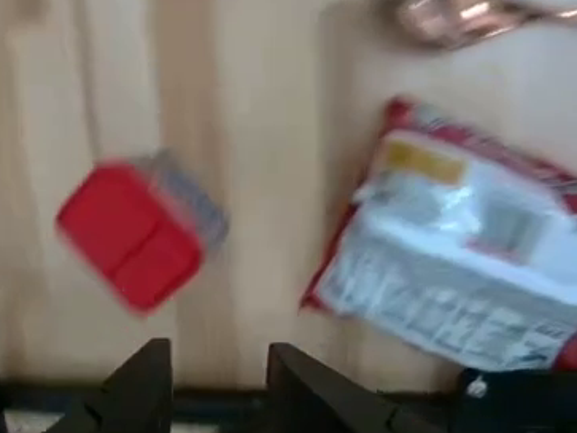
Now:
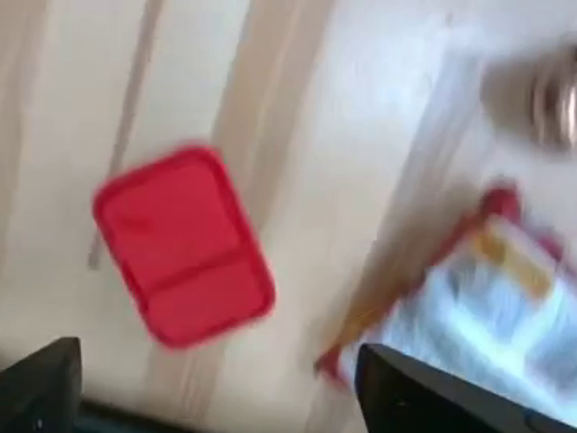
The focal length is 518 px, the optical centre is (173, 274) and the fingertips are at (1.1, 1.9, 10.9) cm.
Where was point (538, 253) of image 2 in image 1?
[440, 145]
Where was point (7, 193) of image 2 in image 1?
[35, 239]
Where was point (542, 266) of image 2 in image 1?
[450, 154]
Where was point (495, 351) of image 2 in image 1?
[429, 241]
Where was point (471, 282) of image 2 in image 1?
[388, 190]
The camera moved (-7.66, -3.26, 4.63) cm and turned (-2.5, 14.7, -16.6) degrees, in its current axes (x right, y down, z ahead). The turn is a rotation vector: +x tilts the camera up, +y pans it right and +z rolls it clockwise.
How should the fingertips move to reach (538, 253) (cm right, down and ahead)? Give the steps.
In image 1: (440, 145)
Lens distortion: small
With the camera's turn undone = (440, 145) rotated by (2.5, -14.7, 16.6) degrees = (317, 191)
Shift in x = 317 - 538 = -221 px
Pixels from centre = 317 - 173 = 144 px
Depth = (focal length * move right - pixels from centre * move ahead) / shift = (518 * (-7.66) - 144 * 4.63) / (-221) = (-3967.88 - 666.72) / (-221) = -4634.6 / (-221) = 21.0 cm
Right of the camera = (x - centre x) * depth / focal length = (538 - 173) * 21.0 / 518 = 14.8 cm
Down from the camera = (y - centre y) * depth / focal length = (253 - 274) * 21.0 / 518 = -0.9 cm
Offset = (right, down, depth) - fingertips = (14.8, -0.9, 21.0) - (1.1, 1.9, 10.9) = (13.7, -2.8, 10.1) cm
Is that point where the fingertips would close? no
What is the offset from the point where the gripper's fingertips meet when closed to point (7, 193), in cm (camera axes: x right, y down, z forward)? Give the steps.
In image 1: (35, 239)
Lens distortion: small
With the camera's turn undone = (35, 239) rotated by (2.5, -14.7, 16.6) degrees = (-99, 148)
Shift in x = -99 - 7 = -106 px
Pixels from centre = -99 - 173 = -272 px
Depth = (focal length * move right - pixels from centre * move ahead) / shift = (518 * (-7.66) - (-272) * 4.63) / (-106) = (-3967.88 - (-1259.36)) / (-106) = -2708.52 / (-106) = 25.6 cm
Right of the camera = (x - centre x) * depth / focal length = (7 - 173) * 25.6 / 518 = -8.2 cm
Down from the camera = (y - centre y) * depth / focal length = (193 - 274) * 25.6 / 518 = -4.0 cm
Offset = (right, down, depth) - fingertips = (-8.2, -4.0, 25.6) - (1.1, 1.9, 10.9) = (-9.3, -5.9, 14.7) cm
Is that point where the fingertips would close? no
